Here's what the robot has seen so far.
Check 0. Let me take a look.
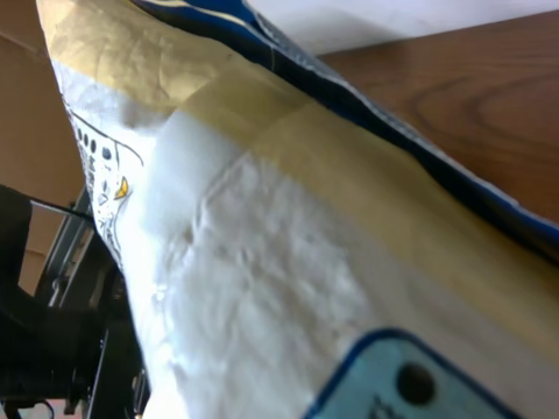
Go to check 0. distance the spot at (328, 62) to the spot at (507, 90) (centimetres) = 37.0
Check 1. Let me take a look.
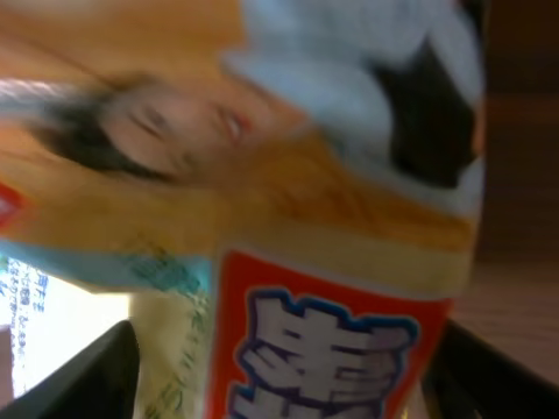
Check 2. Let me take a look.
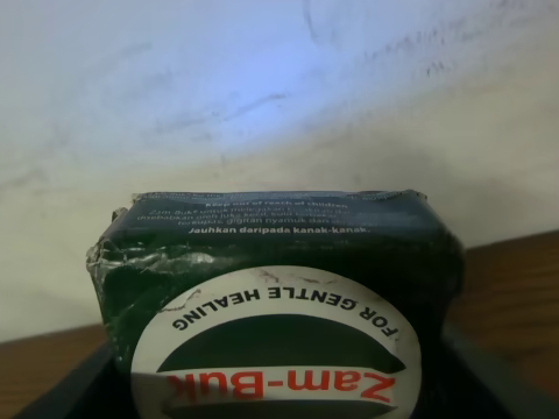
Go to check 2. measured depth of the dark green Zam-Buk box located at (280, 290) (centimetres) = 6.2
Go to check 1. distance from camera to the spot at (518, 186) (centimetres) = 10.2
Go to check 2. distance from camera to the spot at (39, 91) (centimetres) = 15.7
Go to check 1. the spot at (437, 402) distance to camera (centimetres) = 8.5
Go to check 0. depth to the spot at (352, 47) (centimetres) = 64.2
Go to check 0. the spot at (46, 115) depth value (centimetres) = 73.5
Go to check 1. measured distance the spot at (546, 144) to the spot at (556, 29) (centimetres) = 2.7
